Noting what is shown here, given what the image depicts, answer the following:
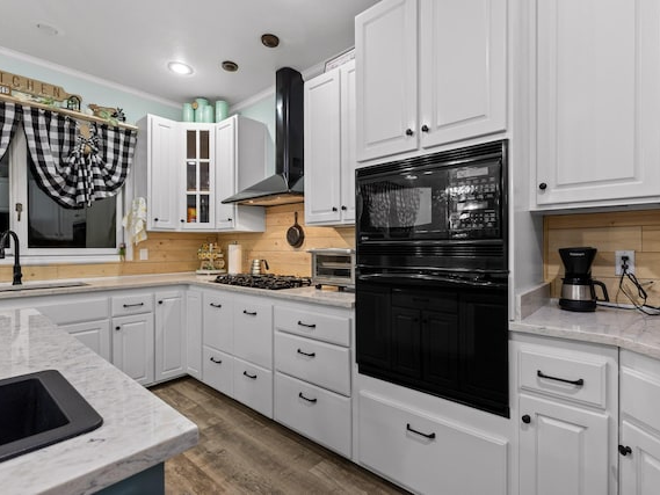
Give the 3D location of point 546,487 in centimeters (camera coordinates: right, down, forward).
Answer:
(79, 87, 129)

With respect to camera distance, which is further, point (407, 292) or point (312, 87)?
point (312, 87)

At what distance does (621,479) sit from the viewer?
1145 millimetres

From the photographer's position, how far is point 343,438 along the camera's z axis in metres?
1.95

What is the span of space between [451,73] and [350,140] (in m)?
0.79

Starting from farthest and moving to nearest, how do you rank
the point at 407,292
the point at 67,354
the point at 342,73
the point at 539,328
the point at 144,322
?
the point at 144,322 → the point at 342,73 → the point at 407,292 → the point at 539,328 → the point at 67,354

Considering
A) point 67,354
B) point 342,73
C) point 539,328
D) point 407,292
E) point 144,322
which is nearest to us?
point 67,354

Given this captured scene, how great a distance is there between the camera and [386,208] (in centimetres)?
181

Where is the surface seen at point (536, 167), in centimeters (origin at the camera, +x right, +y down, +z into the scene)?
(89, -35, 154)

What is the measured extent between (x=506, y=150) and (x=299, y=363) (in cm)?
158

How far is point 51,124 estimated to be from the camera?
9.82 feet

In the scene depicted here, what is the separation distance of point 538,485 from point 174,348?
9.14 ft

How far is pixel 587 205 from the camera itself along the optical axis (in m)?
1.44

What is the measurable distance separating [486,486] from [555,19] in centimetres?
193

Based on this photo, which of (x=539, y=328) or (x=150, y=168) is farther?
(x=150, y=168)

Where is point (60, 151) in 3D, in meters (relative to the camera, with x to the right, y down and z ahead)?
(-2.17, -0.78, 3.05)

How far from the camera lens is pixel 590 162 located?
142 cm

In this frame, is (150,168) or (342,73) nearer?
(342,73)

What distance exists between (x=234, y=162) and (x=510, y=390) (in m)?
2.84

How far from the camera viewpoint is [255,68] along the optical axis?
3.05m

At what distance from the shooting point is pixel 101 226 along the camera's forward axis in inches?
134

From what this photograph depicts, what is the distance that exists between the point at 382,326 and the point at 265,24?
209cm

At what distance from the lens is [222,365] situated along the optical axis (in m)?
2.83
